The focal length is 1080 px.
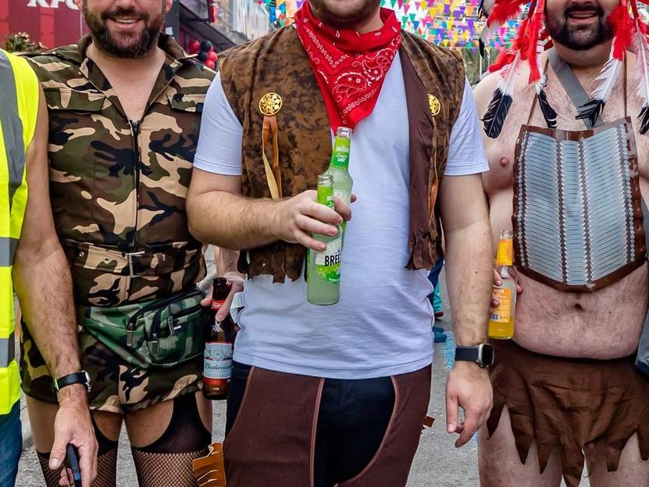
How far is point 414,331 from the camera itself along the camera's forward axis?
104 inches

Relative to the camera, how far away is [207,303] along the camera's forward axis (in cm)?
306

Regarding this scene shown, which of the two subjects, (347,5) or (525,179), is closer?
(347,5)

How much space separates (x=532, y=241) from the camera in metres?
3.10

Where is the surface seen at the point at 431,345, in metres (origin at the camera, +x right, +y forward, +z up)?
(0.28, 2.79, -0.27)

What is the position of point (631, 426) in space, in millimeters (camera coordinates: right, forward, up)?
(872, 2993, -519)

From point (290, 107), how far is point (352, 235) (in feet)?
1.11

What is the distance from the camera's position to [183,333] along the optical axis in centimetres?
295

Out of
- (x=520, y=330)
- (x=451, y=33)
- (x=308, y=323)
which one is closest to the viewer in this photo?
(x=308, y=323)

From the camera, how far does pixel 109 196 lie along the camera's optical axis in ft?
9.55

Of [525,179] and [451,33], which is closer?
[525,179]

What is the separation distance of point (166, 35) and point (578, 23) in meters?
1.19

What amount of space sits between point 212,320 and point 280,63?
785 mm

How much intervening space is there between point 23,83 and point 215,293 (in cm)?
80

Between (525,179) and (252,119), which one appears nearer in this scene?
(252,119)

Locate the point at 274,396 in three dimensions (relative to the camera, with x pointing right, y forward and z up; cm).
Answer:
(-12, 258, -36)

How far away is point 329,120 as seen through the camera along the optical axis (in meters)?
2.61

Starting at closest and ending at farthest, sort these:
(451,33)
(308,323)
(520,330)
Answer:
1. (308,323)
2. (520,330)
3. (451,33)

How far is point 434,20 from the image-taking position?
2733cm

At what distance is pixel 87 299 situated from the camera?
291 centimetres

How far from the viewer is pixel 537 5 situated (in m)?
3.31

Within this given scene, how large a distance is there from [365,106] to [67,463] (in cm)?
114

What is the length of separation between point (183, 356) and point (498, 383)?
0.91m
